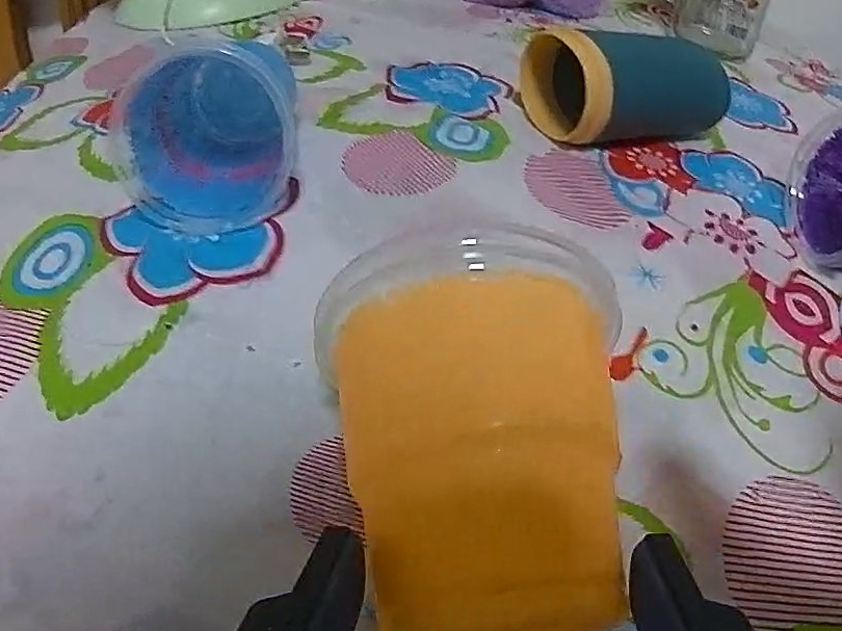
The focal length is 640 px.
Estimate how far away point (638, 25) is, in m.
0.494
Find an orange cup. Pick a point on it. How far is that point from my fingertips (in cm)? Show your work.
Where the fingertips would meet: at (491, 540), depth ≈ 13.1 cm
Orange cup: at (481, 471), depth ≈ 11.7 cm
Ahead = object depth - fingertip depth = 11.7 - 13.1 = -1.4 cm
Right of the fingertips ≈ -0.2 cm
Down from the fingertips ≈ -1.7 cm
Straight-line distance = √(ahead² + right² + down²) = √((-1.4)² + (-0.2)² + (-1.7)²) = 2.2 cm
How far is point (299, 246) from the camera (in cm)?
23.5
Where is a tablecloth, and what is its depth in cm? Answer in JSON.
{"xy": [0, 482], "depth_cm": 15.1}
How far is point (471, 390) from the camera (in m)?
0.121
